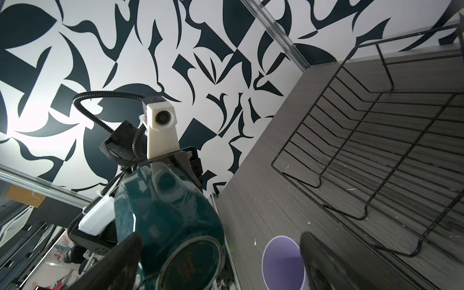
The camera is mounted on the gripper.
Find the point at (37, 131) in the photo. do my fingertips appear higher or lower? lower
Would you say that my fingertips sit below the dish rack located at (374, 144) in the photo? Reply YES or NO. YES
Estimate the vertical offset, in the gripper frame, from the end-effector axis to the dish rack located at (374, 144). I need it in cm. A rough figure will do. down by 7
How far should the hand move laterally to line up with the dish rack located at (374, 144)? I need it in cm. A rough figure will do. right by 33
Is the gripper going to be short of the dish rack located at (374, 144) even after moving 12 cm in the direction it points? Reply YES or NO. YES
